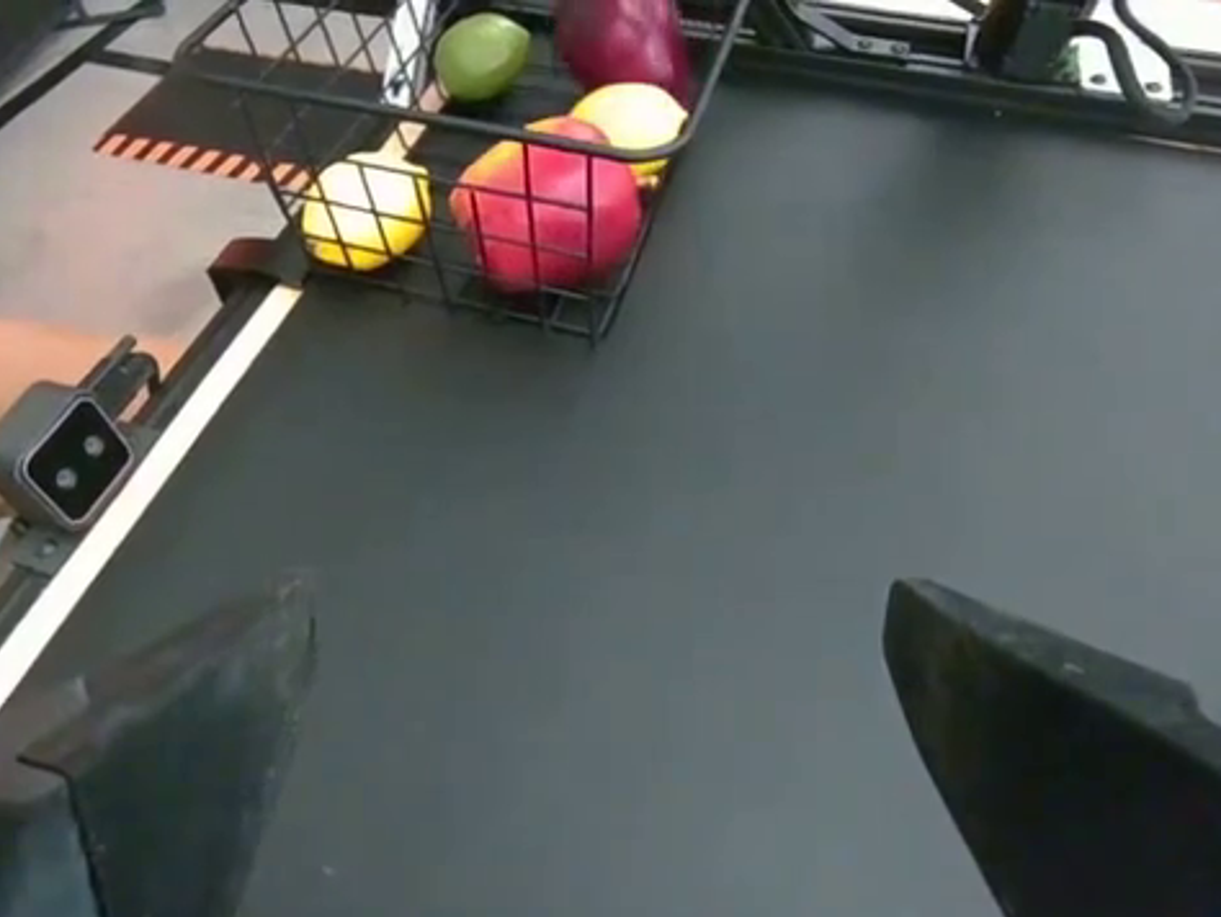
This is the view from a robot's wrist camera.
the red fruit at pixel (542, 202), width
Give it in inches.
3.4 inches
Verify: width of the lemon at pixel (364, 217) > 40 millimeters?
yep
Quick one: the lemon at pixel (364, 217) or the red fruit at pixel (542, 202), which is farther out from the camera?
the lemon
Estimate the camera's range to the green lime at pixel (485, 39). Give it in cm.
50.1 centimeters
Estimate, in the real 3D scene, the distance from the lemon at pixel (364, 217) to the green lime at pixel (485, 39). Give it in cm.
16.7 centimeters
